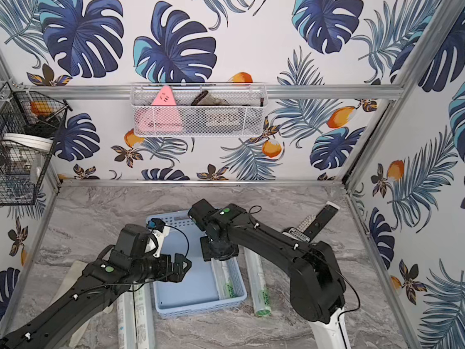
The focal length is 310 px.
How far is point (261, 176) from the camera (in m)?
1.281
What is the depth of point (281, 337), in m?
0.867
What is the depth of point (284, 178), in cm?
128.8
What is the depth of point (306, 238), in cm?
105.6
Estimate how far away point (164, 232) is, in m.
0.756
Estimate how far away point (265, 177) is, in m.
1.290
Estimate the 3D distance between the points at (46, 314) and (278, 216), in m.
0.876
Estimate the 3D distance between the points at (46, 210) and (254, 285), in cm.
83.6
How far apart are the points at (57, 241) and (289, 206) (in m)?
0.848
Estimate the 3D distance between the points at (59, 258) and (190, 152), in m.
0.601
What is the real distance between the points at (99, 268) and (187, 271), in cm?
25.0
